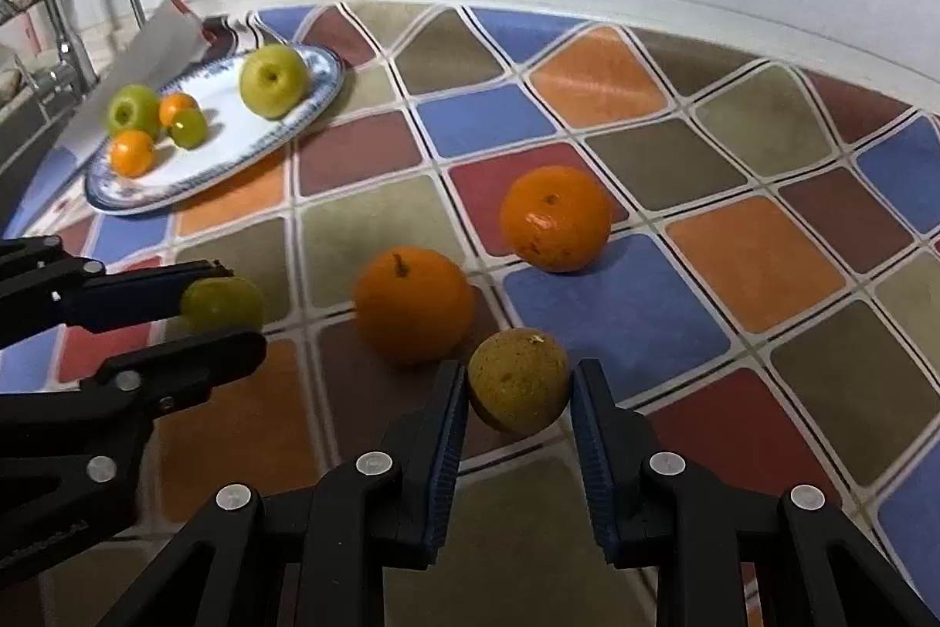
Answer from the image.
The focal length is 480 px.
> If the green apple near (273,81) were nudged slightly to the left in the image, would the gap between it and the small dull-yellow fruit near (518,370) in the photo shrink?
No
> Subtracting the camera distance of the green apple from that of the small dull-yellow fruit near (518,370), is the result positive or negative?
Negative
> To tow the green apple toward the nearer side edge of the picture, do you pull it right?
No
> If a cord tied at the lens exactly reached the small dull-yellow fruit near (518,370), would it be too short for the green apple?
Yes
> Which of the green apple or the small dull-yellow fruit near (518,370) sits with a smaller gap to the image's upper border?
The green apple
